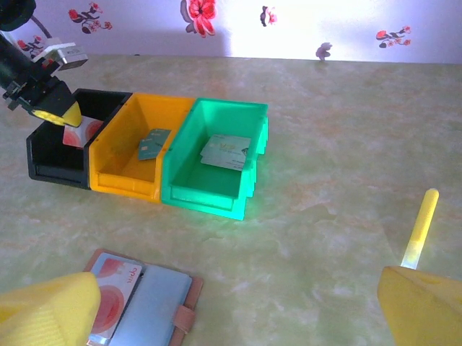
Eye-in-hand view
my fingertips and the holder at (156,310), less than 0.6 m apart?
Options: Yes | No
Yes
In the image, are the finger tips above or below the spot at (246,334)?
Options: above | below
above
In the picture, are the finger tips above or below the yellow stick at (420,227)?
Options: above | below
below
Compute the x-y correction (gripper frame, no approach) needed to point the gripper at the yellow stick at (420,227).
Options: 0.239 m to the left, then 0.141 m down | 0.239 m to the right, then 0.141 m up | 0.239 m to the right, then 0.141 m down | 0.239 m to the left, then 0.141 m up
0.239 m to the right, then 0.141 m down
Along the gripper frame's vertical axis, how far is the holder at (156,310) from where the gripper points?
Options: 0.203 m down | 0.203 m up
0.203 m down
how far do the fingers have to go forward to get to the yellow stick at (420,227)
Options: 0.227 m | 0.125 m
0.227 m
